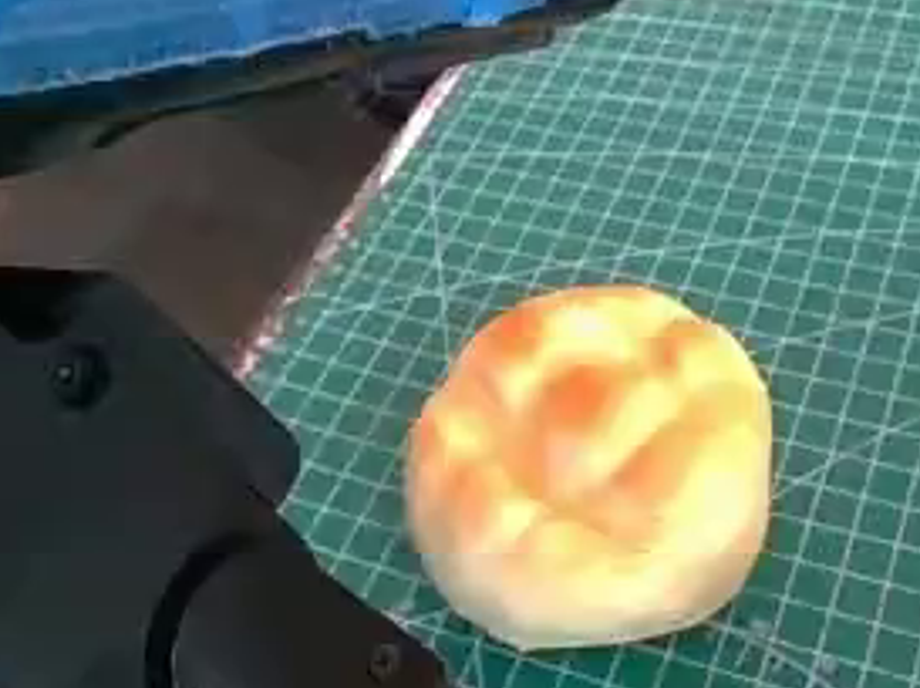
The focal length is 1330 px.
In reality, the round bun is 0.075m wide.
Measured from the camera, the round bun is 0.257m away.
